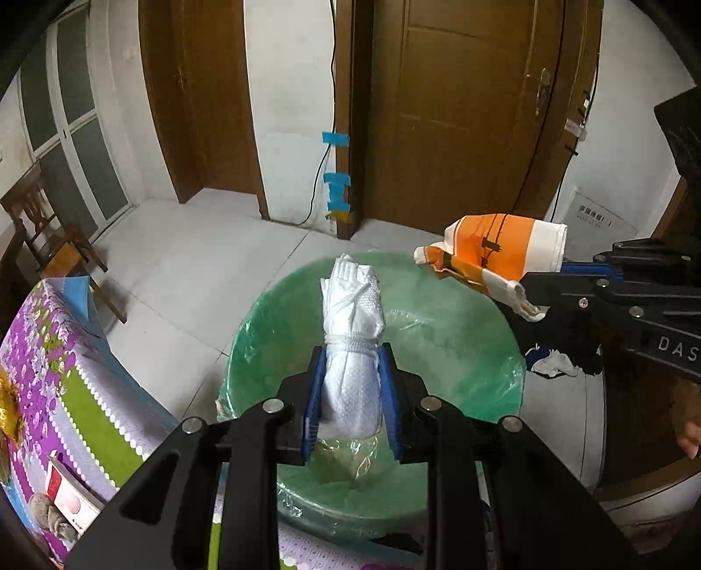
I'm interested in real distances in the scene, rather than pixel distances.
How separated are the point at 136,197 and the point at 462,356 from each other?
2.637m

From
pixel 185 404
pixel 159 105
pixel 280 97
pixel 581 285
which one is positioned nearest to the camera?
pixel 581 285

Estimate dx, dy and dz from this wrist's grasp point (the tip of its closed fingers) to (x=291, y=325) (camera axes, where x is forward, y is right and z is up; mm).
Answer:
(142, -64, -2)

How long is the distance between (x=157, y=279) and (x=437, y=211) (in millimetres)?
1574

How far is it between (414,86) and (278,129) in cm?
63.3

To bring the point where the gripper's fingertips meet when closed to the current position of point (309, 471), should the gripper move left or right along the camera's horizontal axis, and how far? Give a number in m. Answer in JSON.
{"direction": "left", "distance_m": 0.032}

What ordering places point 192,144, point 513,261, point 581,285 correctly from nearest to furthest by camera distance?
point 581,285
point 513,261
point 192,144

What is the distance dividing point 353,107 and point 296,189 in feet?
1.702

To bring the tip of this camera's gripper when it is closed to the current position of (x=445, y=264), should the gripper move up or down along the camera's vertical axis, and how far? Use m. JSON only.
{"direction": "up", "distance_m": 0.051}

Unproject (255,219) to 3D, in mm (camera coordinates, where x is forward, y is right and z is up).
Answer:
(1509, -589, 429)

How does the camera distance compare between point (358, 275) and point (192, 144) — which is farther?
point (192, 144)

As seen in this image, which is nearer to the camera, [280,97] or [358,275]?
[358,275]

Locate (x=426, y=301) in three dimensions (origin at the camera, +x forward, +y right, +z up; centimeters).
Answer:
(29.5, 8.3, -1.2)

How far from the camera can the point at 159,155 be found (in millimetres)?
1372

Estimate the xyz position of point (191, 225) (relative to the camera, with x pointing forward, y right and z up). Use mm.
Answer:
(1498, -1059, 429)

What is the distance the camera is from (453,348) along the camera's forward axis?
0.292m

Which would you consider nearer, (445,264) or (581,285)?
(581,285)

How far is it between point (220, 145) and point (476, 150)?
1.541 metres

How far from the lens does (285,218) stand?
4.720ft

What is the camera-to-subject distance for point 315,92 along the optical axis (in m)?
0.852

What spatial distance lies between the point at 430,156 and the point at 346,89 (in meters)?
0.513

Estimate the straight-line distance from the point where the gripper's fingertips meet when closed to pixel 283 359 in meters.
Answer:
0.156

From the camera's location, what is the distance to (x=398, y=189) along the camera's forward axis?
1314mm

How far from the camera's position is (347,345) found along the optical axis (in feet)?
0.360

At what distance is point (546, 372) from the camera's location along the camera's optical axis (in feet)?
3.046

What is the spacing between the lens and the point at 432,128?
1.009 m

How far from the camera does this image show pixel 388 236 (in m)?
1.417
